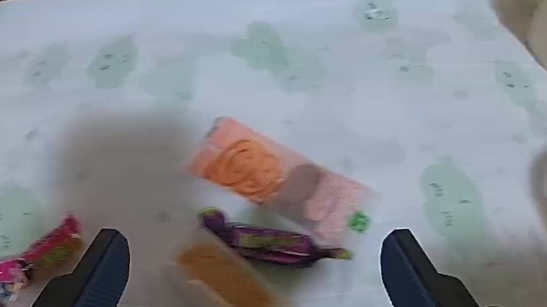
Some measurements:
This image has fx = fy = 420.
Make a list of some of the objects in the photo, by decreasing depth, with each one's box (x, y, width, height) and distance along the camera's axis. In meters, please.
- orange pink snack packet: [188, 117, 186, 129], 0.253 m
- purple wrapped candy: [200, 208, 152, 59], 0.211 m

